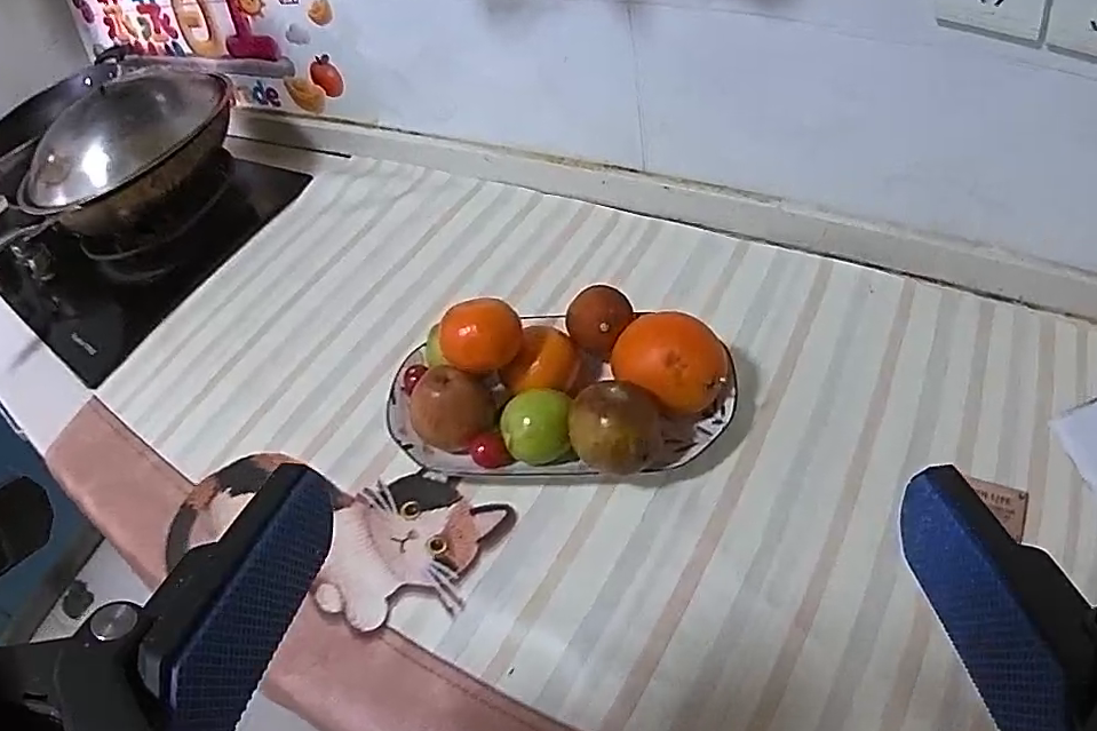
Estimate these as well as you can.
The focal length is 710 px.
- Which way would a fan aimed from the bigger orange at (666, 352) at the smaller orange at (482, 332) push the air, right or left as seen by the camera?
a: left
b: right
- a
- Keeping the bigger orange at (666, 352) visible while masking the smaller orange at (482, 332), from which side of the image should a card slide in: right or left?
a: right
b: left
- b
